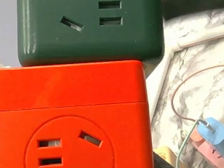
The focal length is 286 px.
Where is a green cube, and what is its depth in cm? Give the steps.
Pixel: (89, 3)
Edge pixels: (16, 3), (160, 1)
Size in the image = √((160 - 16)² + (3 - 1)²) = 144 px
True size ≈ 5.4 cm
Distance = focal length × true size / size in the image = 286 × 5.4 / 144 = 10.7 cm
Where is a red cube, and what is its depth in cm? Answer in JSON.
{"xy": [70, 149], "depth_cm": 9.8}
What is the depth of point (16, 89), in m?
0.10
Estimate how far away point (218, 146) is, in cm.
34.7
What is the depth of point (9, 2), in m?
0.66
